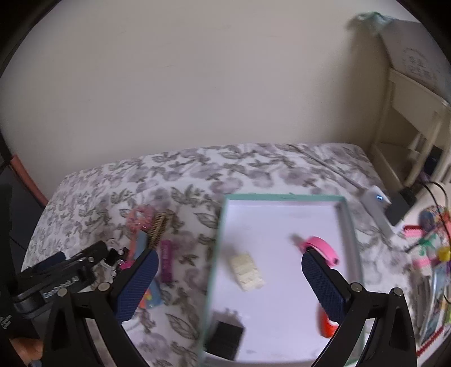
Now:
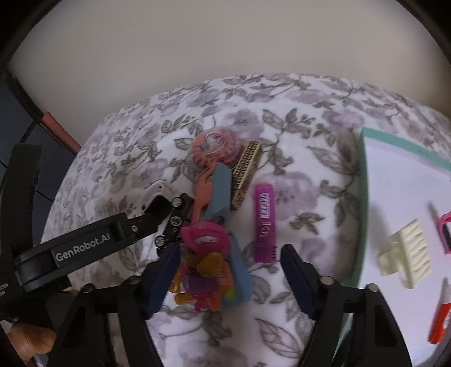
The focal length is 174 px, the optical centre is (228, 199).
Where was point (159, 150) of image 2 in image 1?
[110, 216]
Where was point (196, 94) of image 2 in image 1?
[133, 170]
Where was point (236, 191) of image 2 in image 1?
[150, 245]
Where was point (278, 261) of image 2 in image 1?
[173, 281]
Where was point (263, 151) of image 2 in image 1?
[168, 219]
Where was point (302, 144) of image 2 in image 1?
[191, 212]
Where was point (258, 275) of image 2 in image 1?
[164, 290]
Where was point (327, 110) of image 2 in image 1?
[215, 181]
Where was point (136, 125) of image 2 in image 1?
[93, 192]
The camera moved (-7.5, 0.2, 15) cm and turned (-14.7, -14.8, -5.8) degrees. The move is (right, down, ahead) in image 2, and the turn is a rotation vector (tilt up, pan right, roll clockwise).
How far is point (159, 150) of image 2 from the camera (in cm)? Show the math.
Match in image 1: (110, 216)
Lens distortion: too large to triangulate
Estimated depth ~ 28.3 cm
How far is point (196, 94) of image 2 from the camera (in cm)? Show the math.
Match in image 1: (133, 170)
Lens distortion: too large to triangulate
Estimated depth ~ 33.8 cm
